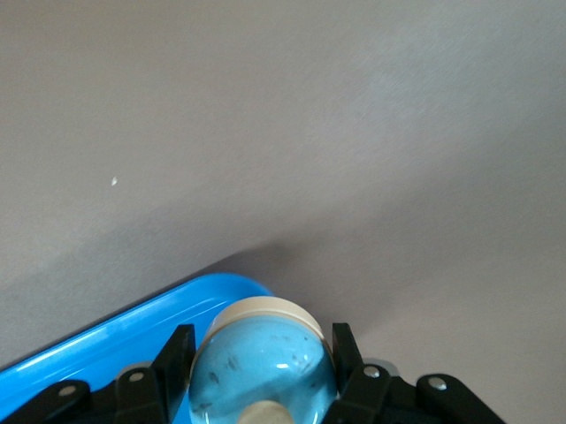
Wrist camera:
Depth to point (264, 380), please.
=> 4.8 in
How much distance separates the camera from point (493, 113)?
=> 8.0 in
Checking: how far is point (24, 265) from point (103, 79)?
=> 5.0 in
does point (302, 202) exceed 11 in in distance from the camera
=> No
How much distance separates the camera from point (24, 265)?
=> 8.4 in
